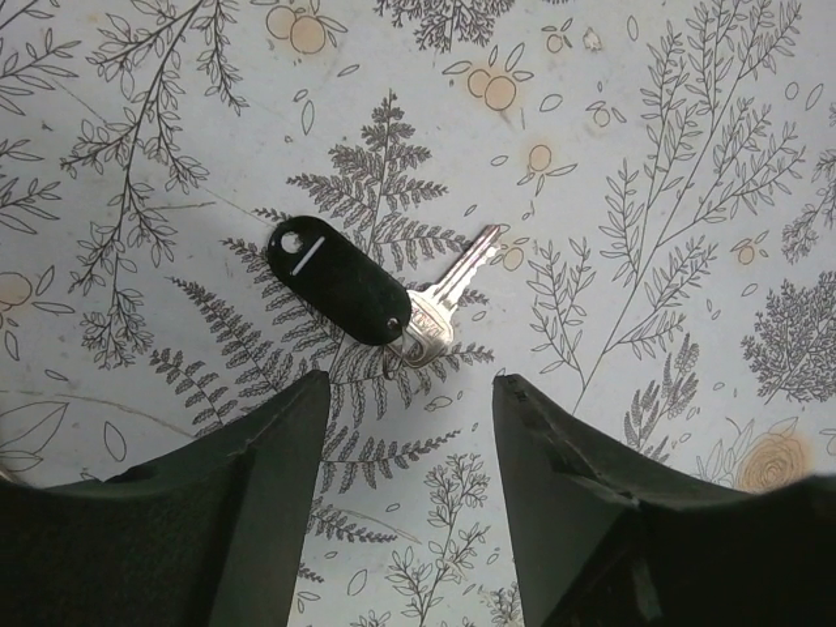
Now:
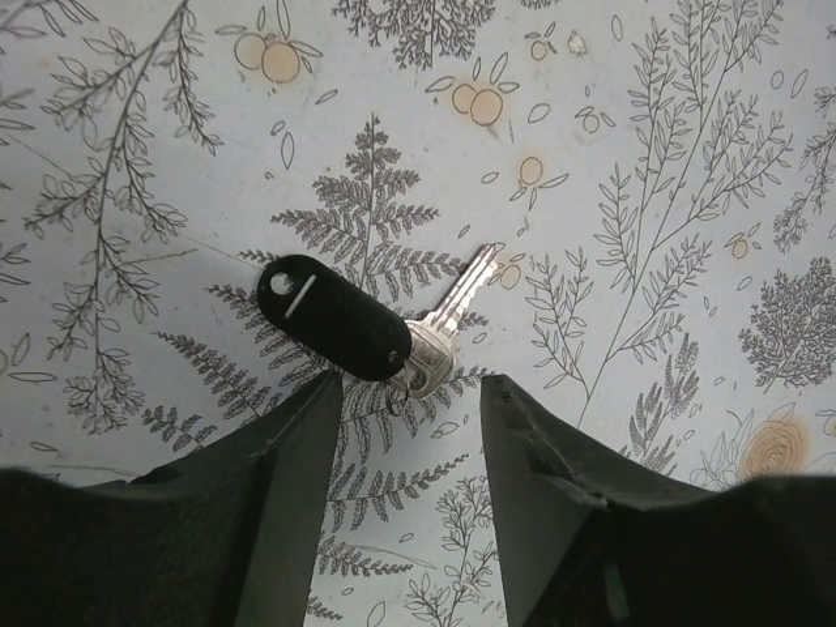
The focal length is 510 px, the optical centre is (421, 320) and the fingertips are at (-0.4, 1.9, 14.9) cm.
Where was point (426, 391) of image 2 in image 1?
[422, 362]
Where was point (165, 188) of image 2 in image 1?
[191, 142]
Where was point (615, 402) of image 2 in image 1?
[611, 396]
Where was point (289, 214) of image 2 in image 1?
[304, 178]
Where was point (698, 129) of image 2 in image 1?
[708, 133]
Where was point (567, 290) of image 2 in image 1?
[569, 278]
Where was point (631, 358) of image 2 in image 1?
[630, 353]
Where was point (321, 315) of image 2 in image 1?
[327, 276]
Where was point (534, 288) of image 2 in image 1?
[536, 272]
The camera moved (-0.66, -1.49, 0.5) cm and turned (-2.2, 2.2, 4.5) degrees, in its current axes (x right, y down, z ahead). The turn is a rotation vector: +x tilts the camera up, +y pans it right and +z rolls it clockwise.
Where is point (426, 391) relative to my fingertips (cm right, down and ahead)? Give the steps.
In image 1: (422, 362)
Lens distortion: small
Corrected for the turn = (422, 362) rotated by (2.2, -2.2, -4.5) degrees = (405, 343)
Shift in y = 343 - 391 = -48 px
Pixels from centre = 343 - 320 = 23 px
Depth = (focal length · move down - pixels from centre · move ahead) / shift = (510 · (-1.49) - 23 · 0.5) / (-48) = (-759.9 - 11.5) / (-48) = -771.4 / (-48) = 16.1 cm
Right of the camera = (x - centre x) · depth / focal length = (426 - 421) · 16.1 / 510 = 0.2 cm
Down from the camera = (y - centre y) · depth / focal length = (391 - 320) · 16.1 / 510 = 2.2 cm
From the fingertips = (right, down, depth) - fingertips = (0.2, 2.2, 16.1) - (-0.4, 1.9, 14.9) = (0.6, 0.3, 1.2) cm
If I closed now, would that point be between the fingertips? maybe
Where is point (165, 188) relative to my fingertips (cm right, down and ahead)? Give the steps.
In image 1: (191, 142)
Lens distortion: small
Corrected for the turn = (191, 142) rotated by (2.2, -2.2, -4.5) degrees = (149, 136)
Shift in y = 136 - 188 = -52 px
Pixels from centre = 136 - 320 = -184 px
Depth = (focal length · move down - pixels from centre · move ahead) / shift = (510 · (-1.49) - (-184) · 0.5) / (-52) = (-759.9 - (-92)) / (-52) = -667.9 / (-52) = 12.8 cm
Right of the camera = (x - centre x) · depth / focal length = (165 - 421) · 12.8 / 510 = -6.4 cm
Down from the camera = (y - centre y) · depth / focal length = (188 - 320) · 12.8 / 510 = -3.3 cm
From the fingertips = (right, down, depth) - fingertips = (-6.4, -3.3, 12.8) - (-0.4, 1.9, 14.9) = (-6.0, -5.2, -2.1) cm
If I closed now, would that point be between the fingertips? no
